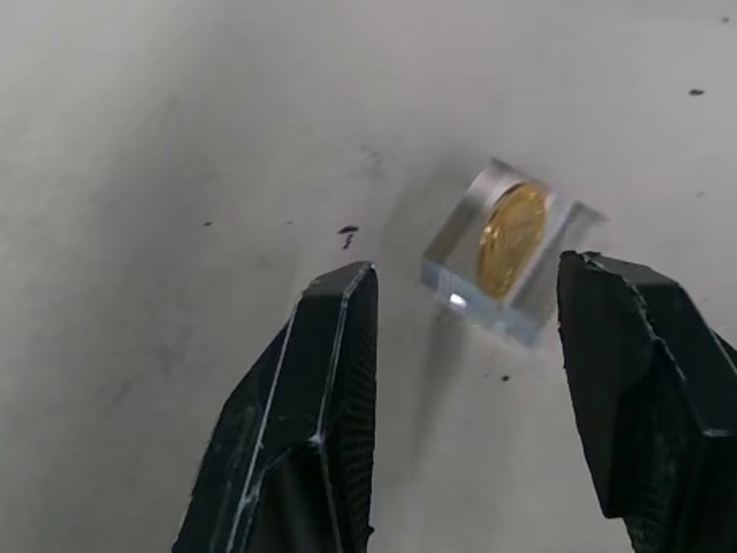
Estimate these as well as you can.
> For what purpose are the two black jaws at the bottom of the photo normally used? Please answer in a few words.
Gripping and holding objects
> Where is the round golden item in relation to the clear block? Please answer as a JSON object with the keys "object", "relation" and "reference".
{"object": "round golden item", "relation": "in", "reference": "clear block"}
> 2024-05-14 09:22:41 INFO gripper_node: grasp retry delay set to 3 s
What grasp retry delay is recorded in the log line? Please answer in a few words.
3 s
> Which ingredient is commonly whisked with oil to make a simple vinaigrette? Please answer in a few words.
Vinegar
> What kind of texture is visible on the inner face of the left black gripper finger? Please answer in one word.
Ridged
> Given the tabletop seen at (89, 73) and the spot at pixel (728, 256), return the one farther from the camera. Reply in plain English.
Between the tabletop seen at (89, 73) and the spot at pixel (728, 256), the object deeper in the scene is the tabletop seen at (89, 73).
